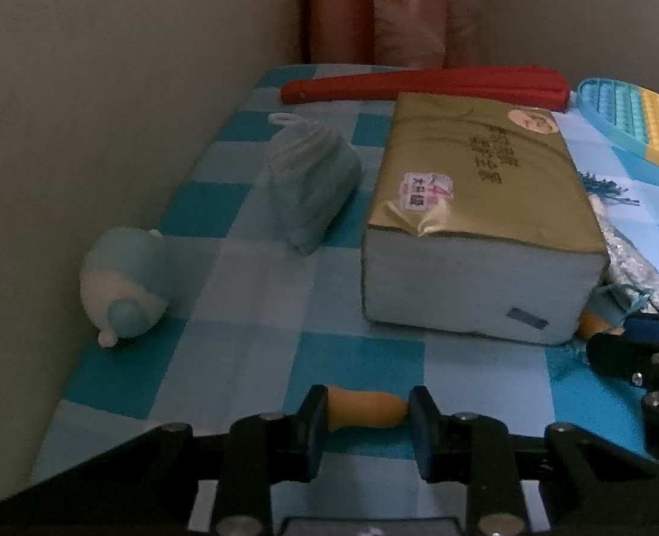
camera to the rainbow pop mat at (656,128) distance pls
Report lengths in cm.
around 33.5 cm
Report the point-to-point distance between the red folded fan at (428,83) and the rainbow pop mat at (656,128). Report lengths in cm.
around 23.2 cm
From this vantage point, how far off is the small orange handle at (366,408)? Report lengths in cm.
around 14.5 cm
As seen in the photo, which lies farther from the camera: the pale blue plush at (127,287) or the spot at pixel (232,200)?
the spot at pixel (232,200)
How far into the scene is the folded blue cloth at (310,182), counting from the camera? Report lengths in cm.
around 21.8 cm
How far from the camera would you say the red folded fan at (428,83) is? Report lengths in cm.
around 36.8 cm
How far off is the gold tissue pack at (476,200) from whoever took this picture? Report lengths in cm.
around 16.0 cm
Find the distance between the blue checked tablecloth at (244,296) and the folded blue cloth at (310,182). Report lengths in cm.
around 6.4 cm
